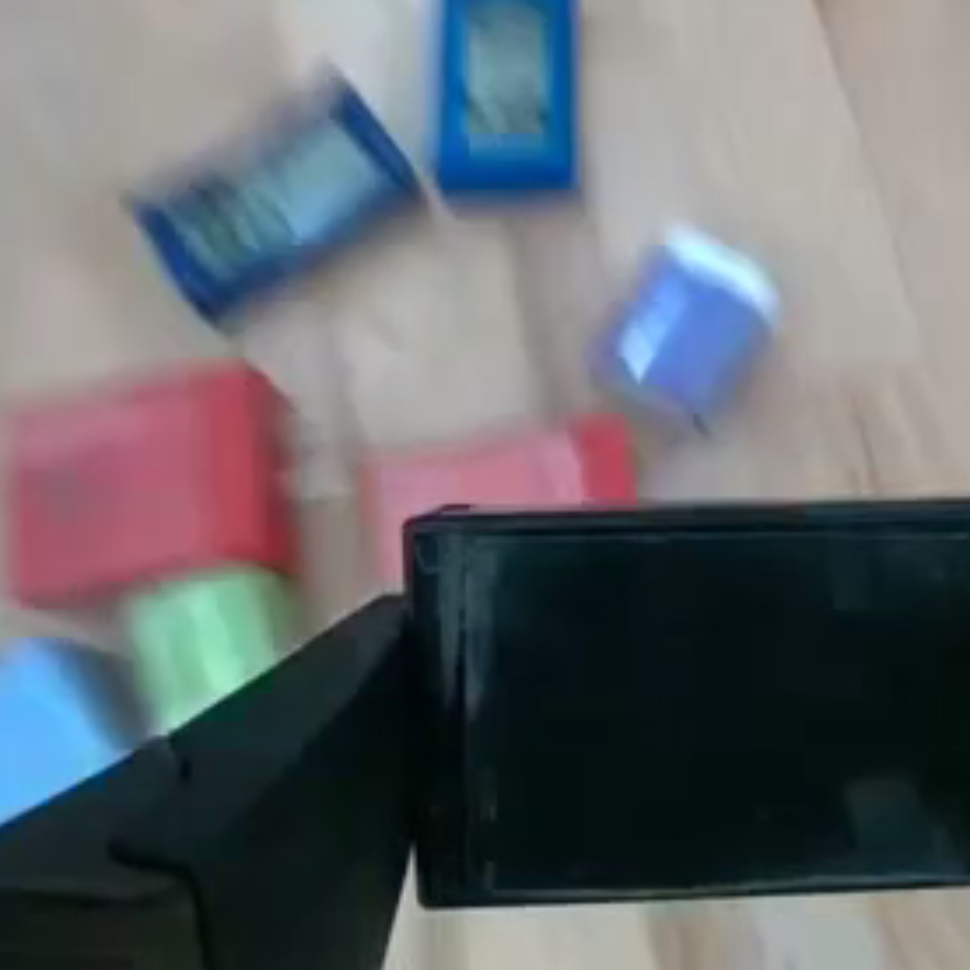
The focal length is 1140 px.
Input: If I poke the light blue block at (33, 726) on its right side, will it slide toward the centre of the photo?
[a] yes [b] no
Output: b
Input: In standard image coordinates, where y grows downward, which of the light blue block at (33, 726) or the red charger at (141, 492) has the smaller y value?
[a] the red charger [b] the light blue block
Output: a
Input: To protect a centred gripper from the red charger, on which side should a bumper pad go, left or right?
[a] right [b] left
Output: b
